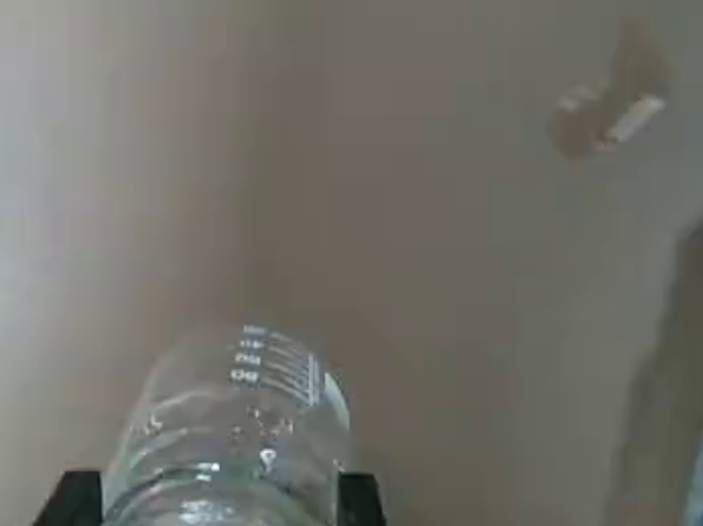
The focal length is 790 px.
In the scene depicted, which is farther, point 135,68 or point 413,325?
point 413,325

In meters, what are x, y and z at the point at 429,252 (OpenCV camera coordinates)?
(0.031, -0.004, 0.324)

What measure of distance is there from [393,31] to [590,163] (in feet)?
0.304

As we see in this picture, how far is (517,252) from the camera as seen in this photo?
0.326 metres

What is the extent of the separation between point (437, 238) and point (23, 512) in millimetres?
220

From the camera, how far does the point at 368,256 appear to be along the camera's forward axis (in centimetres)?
32.3

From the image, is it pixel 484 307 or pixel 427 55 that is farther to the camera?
pixel 484 307

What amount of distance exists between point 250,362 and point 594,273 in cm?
18.0

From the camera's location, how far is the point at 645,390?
34.2 centimetres

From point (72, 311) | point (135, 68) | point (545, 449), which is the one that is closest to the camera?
point (135, 68)

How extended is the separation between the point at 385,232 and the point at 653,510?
169 millimetres

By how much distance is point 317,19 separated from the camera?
301 millimetres

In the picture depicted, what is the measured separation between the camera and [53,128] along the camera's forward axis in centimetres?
30.5

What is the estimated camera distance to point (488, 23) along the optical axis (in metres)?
0.305

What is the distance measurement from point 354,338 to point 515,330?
0.066 metres

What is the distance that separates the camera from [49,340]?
0.324 m

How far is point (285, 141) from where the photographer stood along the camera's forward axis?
311 mm

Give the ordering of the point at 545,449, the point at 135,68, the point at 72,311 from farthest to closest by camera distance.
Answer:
1. the point at 545,449
2. the point at 72,311
3. the point at 135,68

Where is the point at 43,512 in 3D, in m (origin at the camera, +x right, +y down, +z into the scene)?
(-0.050, 0.041, 0.124)

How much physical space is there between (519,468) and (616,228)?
10.9 cm

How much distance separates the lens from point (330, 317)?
0.328 metres

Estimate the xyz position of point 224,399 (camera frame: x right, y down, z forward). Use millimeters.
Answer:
(-28, 29, 169)

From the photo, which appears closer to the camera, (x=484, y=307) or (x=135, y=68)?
(x=135, y=68)
